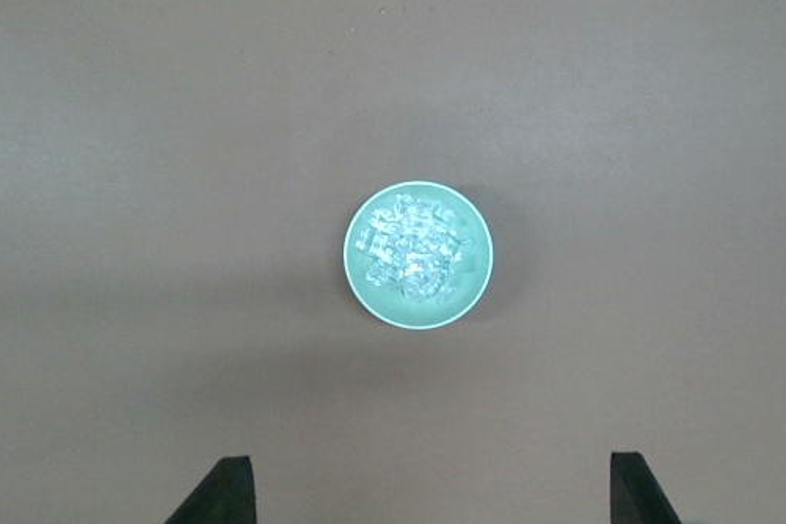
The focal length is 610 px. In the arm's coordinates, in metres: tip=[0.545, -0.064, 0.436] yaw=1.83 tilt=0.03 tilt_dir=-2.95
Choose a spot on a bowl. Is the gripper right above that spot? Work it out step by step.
Bowl: at (466, 280)
Spot straight below the gripper: (456, 271)
Gap right in the picture ~ 0.009 m
Gap up in the picture ~ -0.008 m
Picture right, in the arm's axes = (cos(yaw), sin(yaw)) = (cos(1.83), sin(1.83)) = (-0.256, 0.967)
Picture up, in the arm's axes = (-sin(yaw), cos(yaw)) = (-0.967, -0.256)
Move = gap right * picture right + gap up * picture up = 0.009 * (-0.256, 0.967) + (-0.008) * (-0.967, -0.256) = (0.005, 0.011) m
Goal = tip + move = (0.545, -0.064) + (0.005, 0.011) = (0.550, -0.053) m
Distance to move = sqrt(0.005**2 + 0.011**2) = 0.012 m
Lined up (within 0.02 m)? 0.012 < 0.02, so yes
